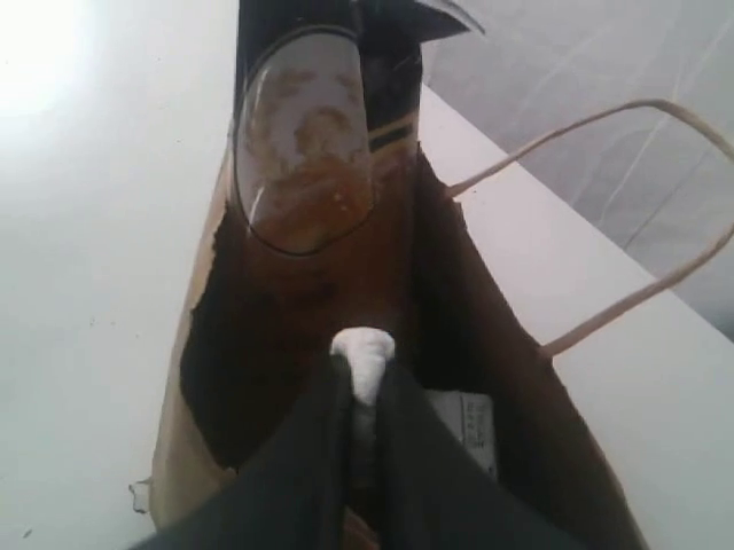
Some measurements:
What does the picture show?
An open brown bag with a looped handle lies on a white surface, holding a dark brown package with a rounded pale and orange panel and a small pale box, with a blurry dark gripper in front.
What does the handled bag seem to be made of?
Brown paper
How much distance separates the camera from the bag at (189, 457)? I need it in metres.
roughly 0.144 metres
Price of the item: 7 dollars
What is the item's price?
7 dollars
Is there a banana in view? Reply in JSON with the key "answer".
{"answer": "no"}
